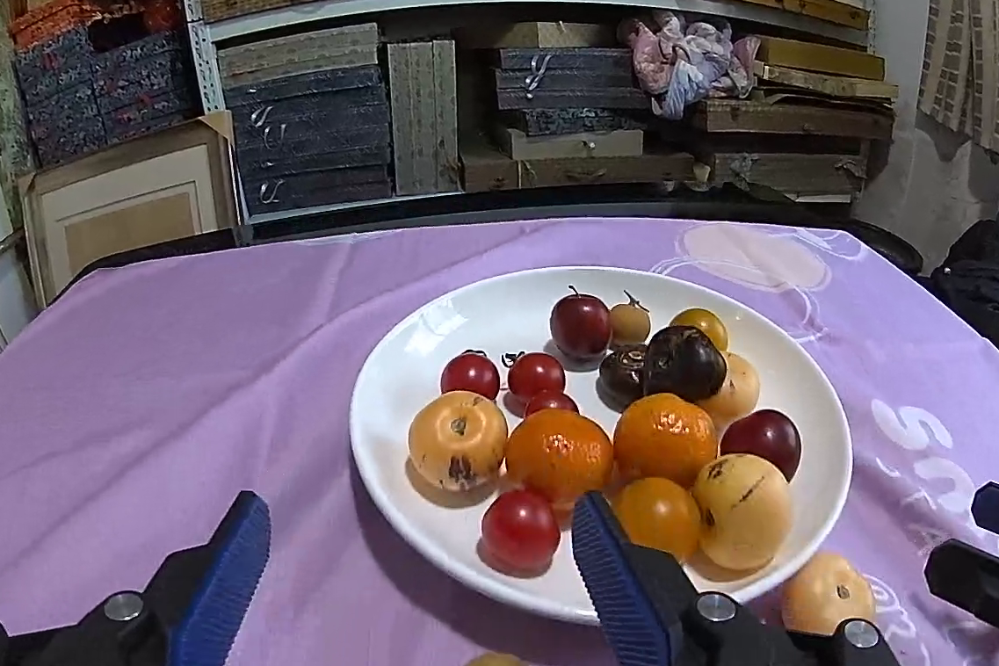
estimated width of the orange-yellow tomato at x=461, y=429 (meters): 0.04
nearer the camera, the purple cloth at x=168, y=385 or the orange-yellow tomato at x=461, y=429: orange-yellow tomato
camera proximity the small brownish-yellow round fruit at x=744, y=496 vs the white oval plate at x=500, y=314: small brownish-yellow round fruit
